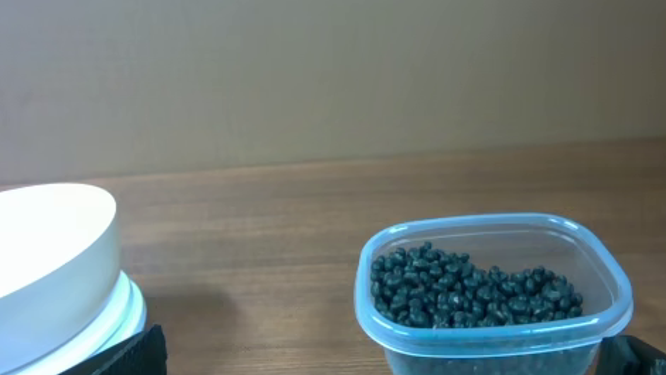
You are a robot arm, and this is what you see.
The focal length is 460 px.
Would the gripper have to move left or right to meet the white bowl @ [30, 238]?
Left, no doubt.
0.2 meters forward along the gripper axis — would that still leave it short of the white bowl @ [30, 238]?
yes
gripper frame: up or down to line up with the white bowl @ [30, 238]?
It's down in the gripper's frame.
